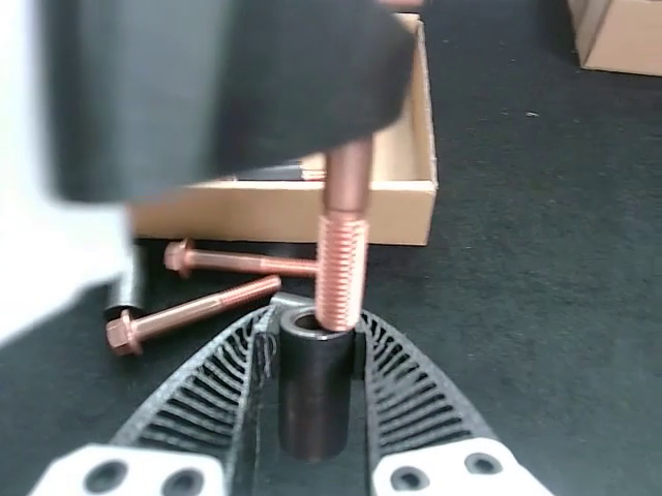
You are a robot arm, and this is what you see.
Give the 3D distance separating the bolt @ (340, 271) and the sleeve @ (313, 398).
About 3.5 cm apart.
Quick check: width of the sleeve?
I'd put it at 1.9 cm.
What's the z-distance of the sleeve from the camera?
12.0 cm or so.
